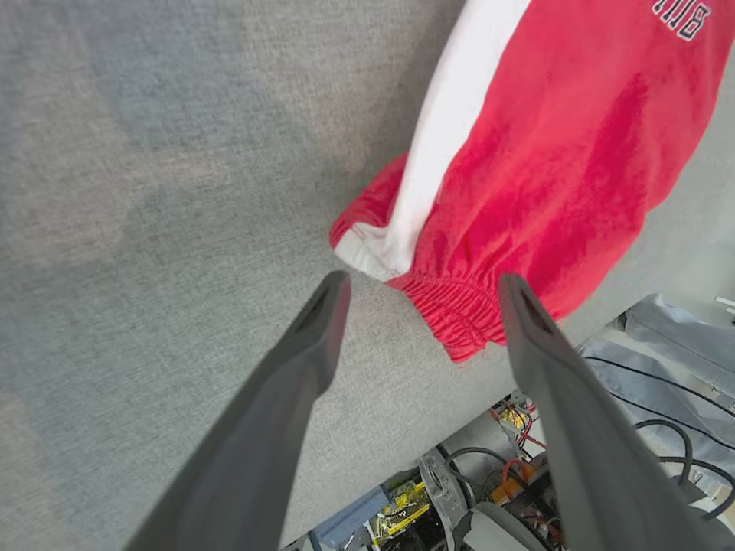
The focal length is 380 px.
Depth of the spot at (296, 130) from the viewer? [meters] Looks like 0.141 m.
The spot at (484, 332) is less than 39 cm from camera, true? yes
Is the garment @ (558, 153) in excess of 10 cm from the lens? yes
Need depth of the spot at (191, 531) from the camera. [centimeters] About 5.4 cm.
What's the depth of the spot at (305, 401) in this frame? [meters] Looks like 0.078 m.
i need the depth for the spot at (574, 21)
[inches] Maybe 6.2 in.
